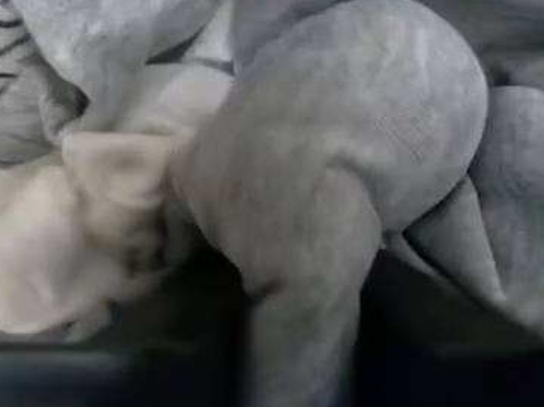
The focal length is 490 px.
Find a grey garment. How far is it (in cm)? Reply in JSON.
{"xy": [364, 128], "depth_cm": 7.8}
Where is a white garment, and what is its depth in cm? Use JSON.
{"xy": [47, 235], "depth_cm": 9.6}
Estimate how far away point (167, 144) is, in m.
0.097
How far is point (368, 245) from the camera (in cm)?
7.4
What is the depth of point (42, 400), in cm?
3.5
